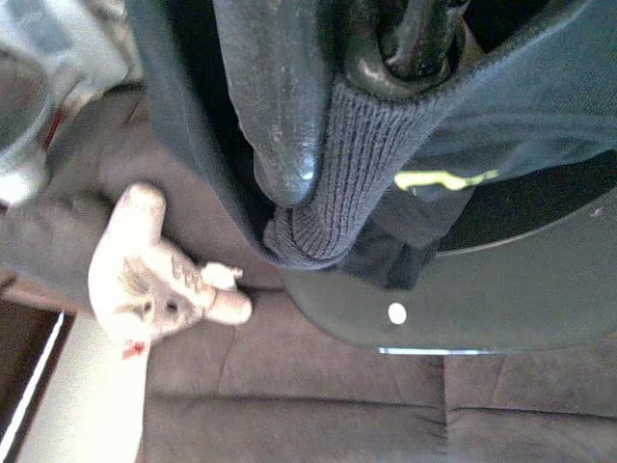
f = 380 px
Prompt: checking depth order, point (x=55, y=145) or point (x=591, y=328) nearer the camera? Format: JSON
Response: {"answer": "point (x=591, y=328)"}

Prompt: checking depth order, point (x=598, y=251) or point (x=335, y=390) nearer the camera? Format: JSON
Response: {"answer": "point (x=598, y=251)"}

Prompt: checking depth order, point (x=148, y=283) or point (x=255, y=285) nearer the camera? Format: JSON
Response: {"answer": "point (x=148, y=283)"}

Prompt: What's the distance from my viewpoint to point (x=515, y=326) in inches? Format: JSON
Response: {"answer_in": 15.0}

